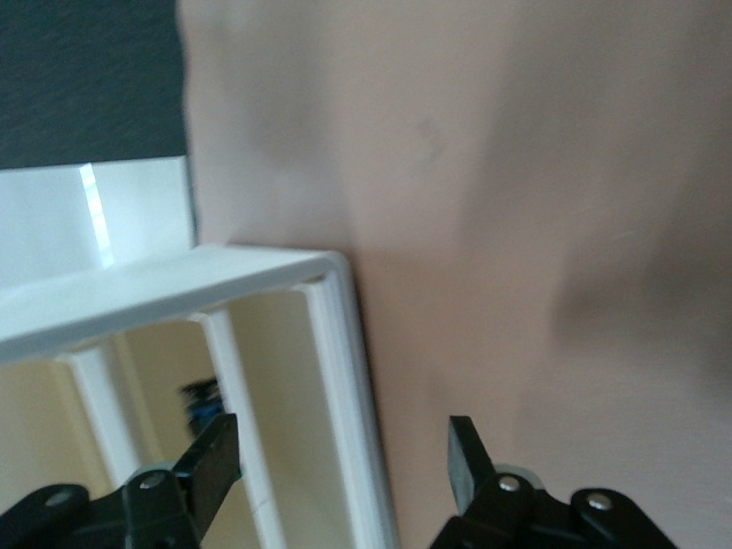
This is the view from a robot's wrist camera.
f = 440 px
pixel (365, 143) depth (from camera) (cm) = 26.1
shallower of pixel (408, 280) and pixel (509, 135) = pixel (509, 135)
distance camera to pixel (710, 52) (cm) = 11.4
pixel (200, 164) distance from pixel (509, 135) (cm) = 53.6
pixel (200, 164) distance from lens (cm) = 61.2
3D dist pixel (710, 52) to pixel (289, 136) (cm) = 28.4
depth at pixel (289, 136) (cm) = 34.9
